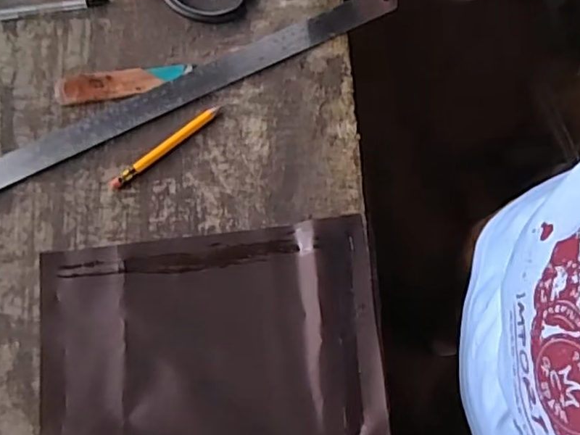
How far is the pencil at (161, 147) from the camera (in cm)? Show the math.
Edges: (112, 188), (218, 108)
Real size parallel to the image plane ~ 12.3 cm
Size in pixels = sqrt((218 - 112)**2 + (188 - 108)**2) = 133 px
Focal length ~ 580 px
Depth = focal length * real size / size in pixels = 580 * 12.3 / 133 = 53.6 cm
